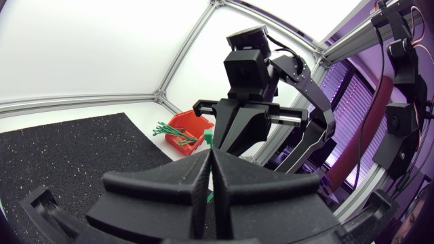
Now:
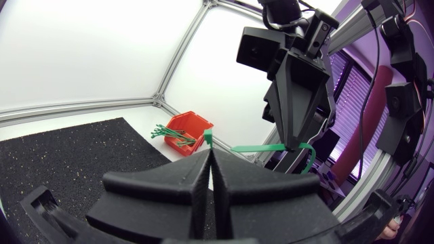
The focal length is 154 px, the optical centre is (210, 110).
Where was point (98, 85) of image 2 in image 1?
[101, 79]
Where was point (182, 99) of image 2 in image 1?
[184, 97]
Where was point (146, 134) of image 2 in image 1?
[147, 131]
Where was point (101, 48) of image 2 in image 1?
[106, 42]
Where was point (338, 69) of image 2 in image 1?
[339, 76]
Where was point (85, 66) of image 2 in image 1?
[88, 59]
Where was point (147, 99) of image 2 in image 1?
[148, 95]
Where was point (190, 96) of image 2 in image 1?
[192, 94]
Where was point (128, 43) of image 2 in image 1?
[133, 38]
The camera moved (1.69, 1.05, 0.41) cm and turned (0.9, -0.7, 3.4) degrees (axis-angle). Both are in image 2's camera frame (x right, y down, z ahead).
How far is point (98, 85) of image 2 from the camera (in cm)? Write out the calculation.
Same point in image 1: (101, 79)
Lens distortion: too large to triangulate
Depth by eye ≈ 53.2 cm
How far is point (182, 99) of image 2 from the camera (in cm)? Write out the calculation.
Same point in image 1: (184, 97)
Lens distortion: small
Without the rotation = (184, 97) rotated by (-0.9, 0.7, -3.4) degrees = (185, 101)
Disparity in x = 185 - 182 = 3 px, too small to triangulate
Depth by eye ≈ 93.0 cm
